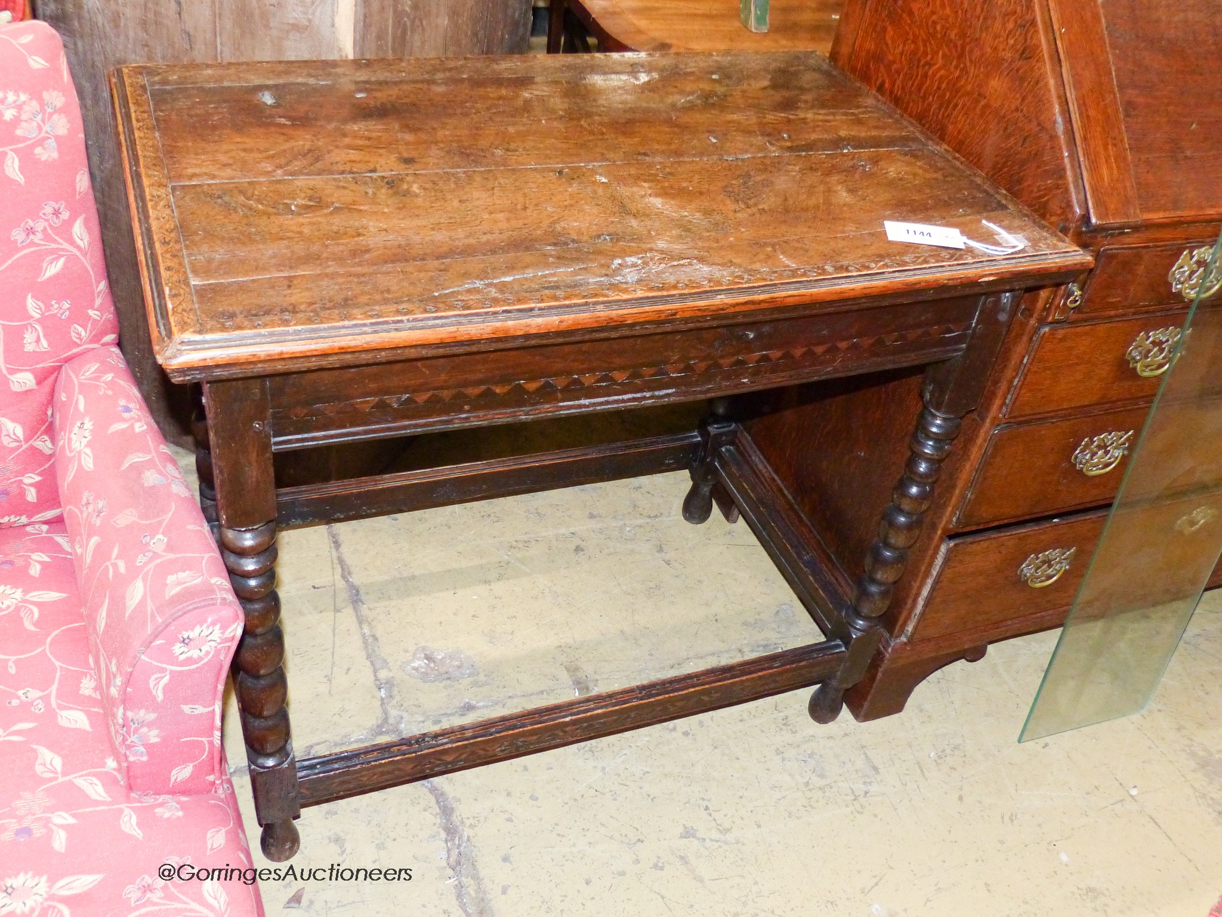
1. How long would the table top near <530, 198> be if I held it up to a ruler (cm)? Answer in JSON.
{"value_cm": 91}
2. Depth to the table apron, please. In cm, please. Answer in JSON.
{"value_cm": 158}
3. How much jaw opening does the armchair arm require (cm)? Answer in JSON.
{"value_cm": 12}
